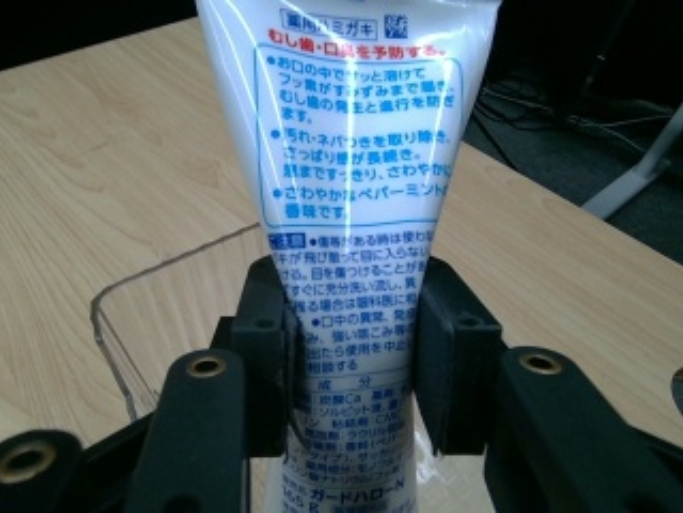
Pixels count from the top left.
1. Please report the distance between the lens and the spot at [406, 88]. Report lengths in mm. No need to be exact.
78 millimetres
2. Please report the distance between the lens and the toothpaste tube at [346, 182]. Report lengths in mm. No need to be exact.
79 millimetres
3. Please report the distance between the lens and the spot at [261, 41]. Report lengths in mm. No need to be exact.
75 millimetres
4. Please report the distance between the lens and the spot at [398, 80]. Report lengths in mm. No need to be exact.
78 millimetres
5. Please report the distance between the lens and the spot at [628, 150]. Report lengths in mm. No need to be exact.
1579 millimetres
